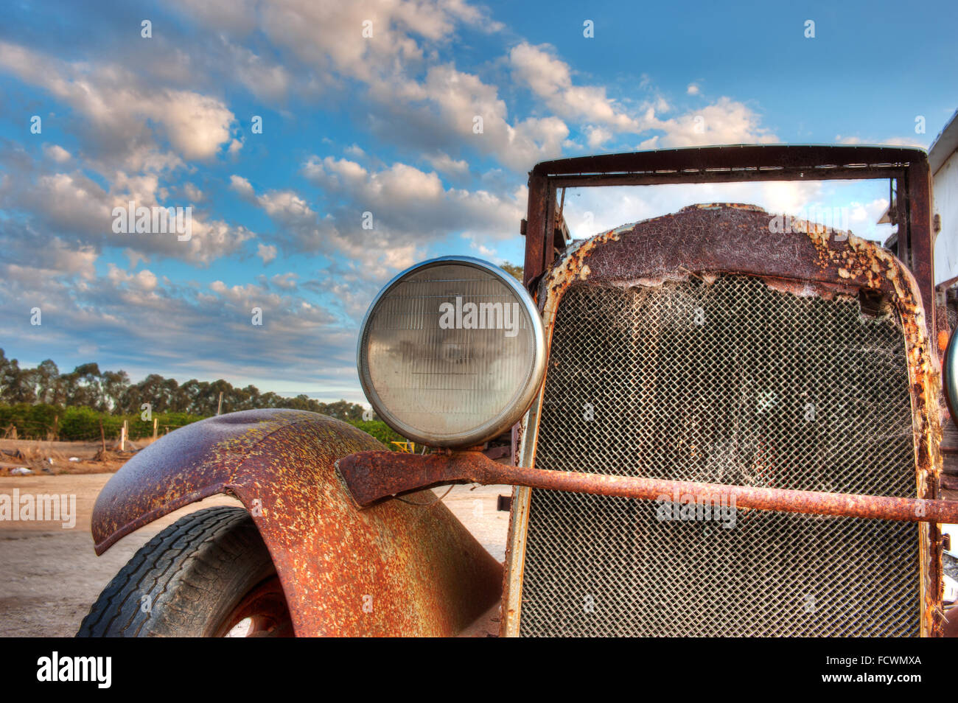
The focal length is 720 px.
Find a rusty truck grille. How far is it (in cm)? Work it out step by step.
Pixel: (721, 430)
Edge pixels: (532, 494), (911, 450)
Apparent size = √((911 − 532)² + (494 − 450)²) = 382 px
Real size ≈ 54.0 cm
Distance from the camera = focal length × real size / apparent size = 720 × 54.0 / 382 = 101.8 cm
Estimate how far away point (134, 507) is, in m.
0.927
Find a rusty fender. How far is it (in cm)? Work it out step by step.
Pixel: (313, 525)
Edge pixels: (144, 450), (497, 600)
Apparent size = √((497 − 144)² + (600 − 450)²) = 384 px
Real size ≈ 52.0 cm
Distance from the camera = focal length × real size / apparent size = 720 × 52.0 / 384 = 97.5 cm
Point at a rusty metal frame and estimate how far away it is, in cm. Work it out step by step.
Pixel: (785, 273)
Edge pixels: (539, 288), (938, 369)
Apparent size = √((938 − 539)² + (369 − 288)²) = 407 px
Real size ≈ 59.1 cm
Distance from the camera = focal length × real size / apparent size = 720 × 59.1 / 407 = 104.6 cm
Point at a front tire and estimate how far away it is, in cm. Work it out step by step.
Pixel: (195, 584)
Edge pixels: (90, 609), (274, 567)
Apparent size = √((274 − 90)² + (609 − 567)²) = 189 px
Real size ≈ 25.8 cm
Distance from the camera = focal length × real size / apparent size = 720 × 25.8 / 189 = 98.3 cm
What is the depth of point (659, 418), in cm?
102.2
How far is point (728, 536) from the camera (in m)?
0.994
